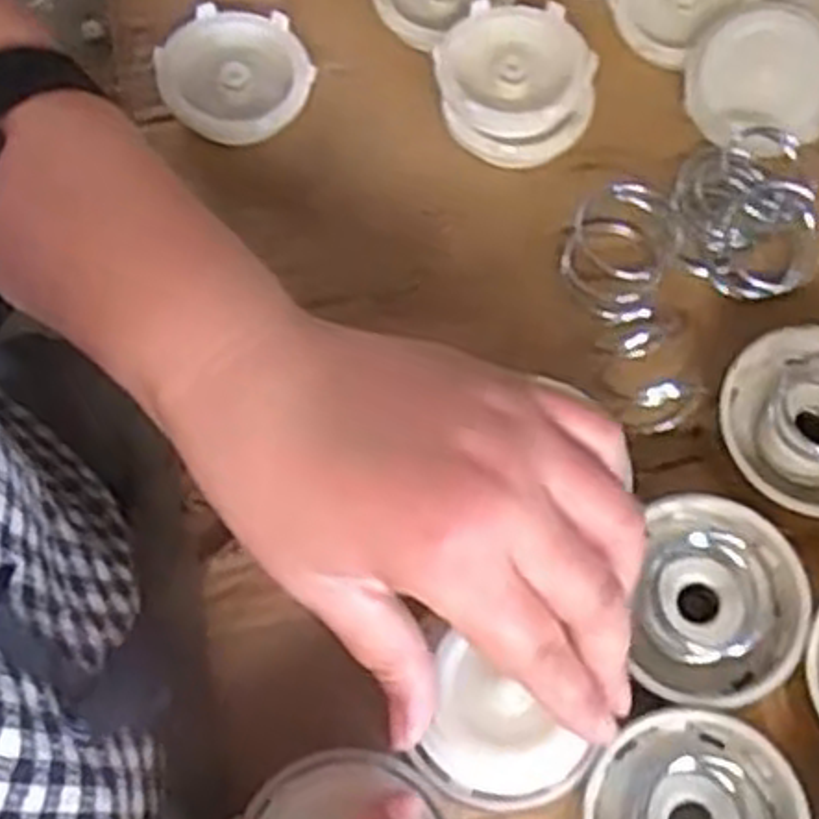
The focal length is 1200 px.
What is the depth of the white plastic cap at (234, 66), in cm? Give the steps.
Endpoints: (153, 70), (317, 70)
True size ≈ 6.3 cm
Apparent size = 317 - 153 = 164 px
Depth = focal length × true size / apparent size = 1200 × 6.3 / 164 = 46.1 cm
